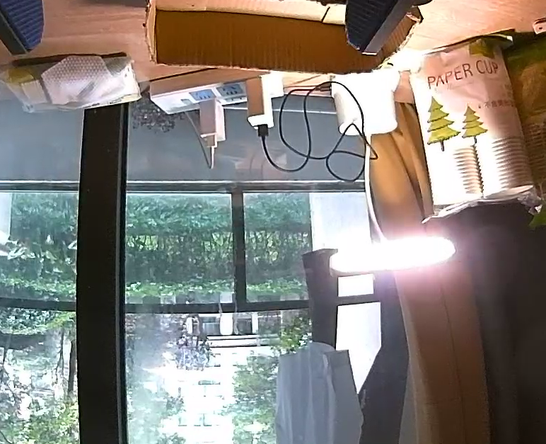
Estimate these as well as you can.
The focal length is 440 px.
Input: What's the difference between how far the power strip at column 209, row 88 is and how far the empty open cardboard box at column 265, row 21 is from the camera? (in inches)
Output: 5.2
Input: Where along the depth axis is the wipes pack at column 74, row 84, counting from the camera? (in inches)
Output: 20.1
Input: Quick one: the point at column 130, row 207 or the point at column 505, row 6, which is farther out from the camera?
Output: point at column 130, row 207
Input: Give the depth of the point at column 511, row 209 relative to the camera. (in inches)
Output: 23.2
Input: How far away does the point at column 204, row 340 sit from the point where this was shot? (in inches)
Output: 29.1
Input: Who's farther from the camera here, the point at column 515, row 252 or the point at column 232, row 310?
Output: point at column 232, row 310
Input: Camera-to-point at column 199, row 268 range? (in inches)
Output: 29.7
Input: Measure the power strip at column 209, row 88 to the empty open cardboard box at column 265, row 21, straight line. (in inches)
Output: 6.4
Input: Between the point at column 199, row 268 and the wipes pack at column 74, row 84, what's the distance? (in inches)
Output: 15.1
